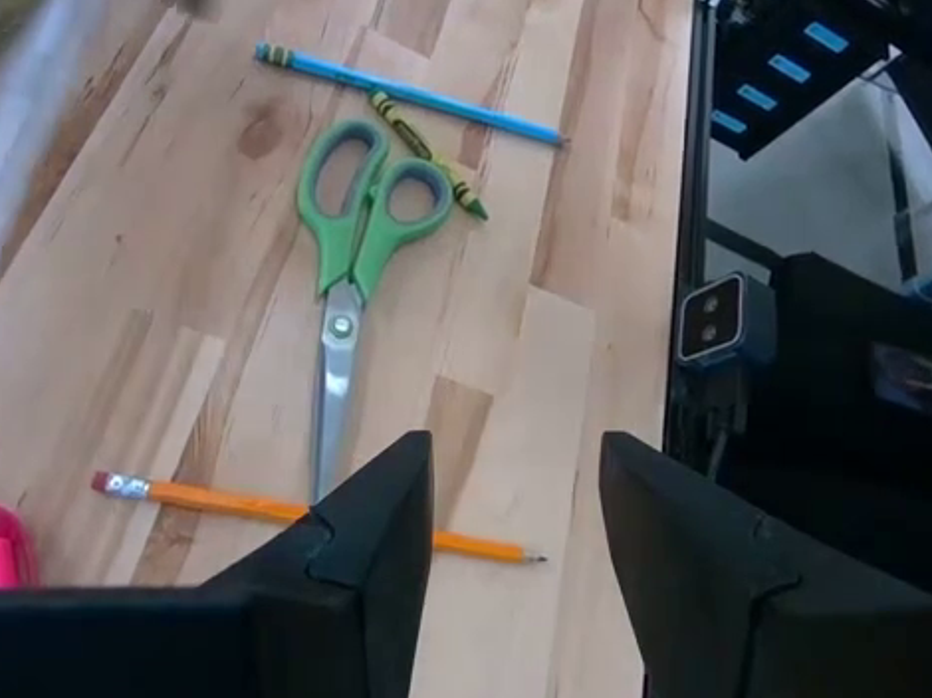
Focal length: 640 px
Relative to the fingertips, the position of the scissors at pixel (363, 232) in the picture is higher.
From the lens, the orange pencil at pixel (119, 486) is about 24 centimeters away.
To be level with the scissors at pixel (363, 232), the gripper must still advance 22 centimeters.
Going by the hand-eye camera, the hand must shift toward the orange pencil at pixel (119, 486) down.
